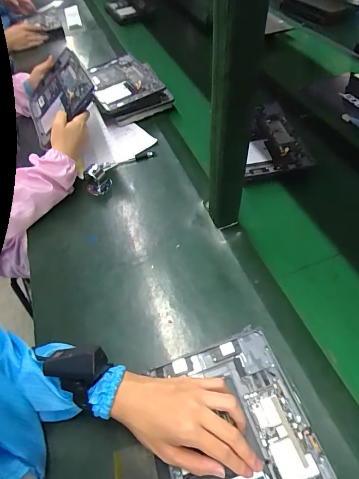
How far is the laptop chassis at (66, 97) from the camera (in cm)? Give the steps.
Edge pixels: (67, 47), (44, 149)
Actual span: about 25.9 cm
Span in the image = sqrt((67 - 44)^2 + (149 - 47)^2) = 105 px
Focal length: about 320 px
Distance = focal length * actual span / span in the image = 320 * 25.9 / 105 = 78.9 cm
